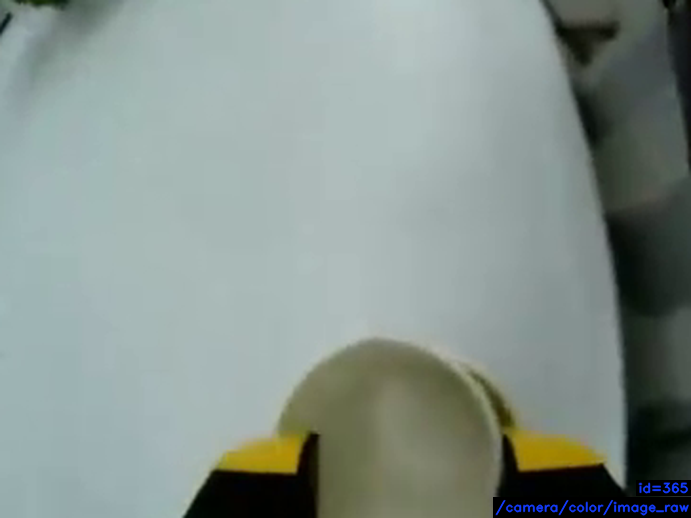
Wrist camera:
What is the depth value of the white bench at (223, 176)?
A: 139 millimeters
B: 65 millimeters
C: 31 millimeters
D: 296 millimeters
D
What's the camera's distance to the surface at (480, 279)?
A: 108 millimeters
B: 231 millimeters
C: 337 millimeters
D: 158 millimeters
B
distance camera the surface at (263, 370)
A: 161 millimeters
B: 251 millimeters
B
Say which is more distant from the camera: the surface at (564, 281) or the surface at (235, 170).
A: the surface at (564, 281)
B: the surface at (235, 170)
B
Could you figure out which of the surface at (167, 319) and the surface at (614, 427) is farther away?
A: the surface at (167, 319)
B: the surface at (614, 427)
A
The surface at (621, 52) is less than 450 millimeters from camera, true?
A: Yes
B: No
A
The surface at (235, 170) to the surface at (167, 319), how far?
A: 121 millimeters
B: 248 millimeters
A
